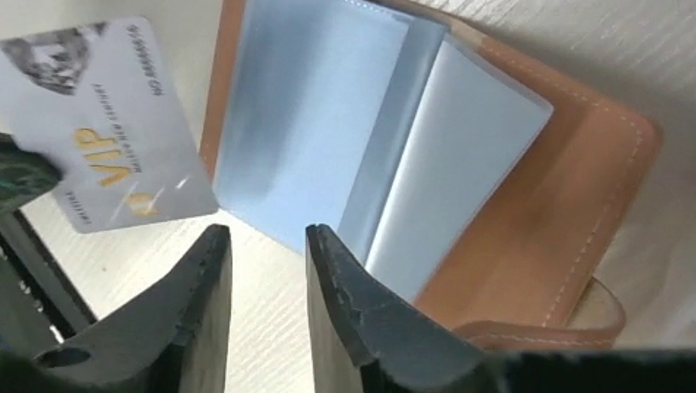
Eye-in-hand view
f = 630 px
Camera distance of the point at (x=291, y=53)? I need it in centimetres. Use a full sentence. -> The z-distance from the camera to the point at (x=291, y=53) is 21.3 cm.
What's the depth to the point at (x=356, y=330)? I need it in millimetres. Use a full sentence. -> The distance from the camera to the point at (x=356, y=330) is 85 mm.
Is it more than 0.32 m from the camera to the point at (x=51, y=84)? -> nope
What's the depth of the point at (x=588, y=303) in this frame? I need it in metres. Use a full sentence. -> The point at (x=588, y=303) lies at roughly 0.196 m from the camera.
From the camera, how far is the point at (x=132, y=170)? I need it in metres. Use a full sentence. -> The z-distance from the camera to the point at (x=132, y=170) is 0.201 m.
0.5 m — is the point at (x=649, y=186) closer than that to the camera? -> yep
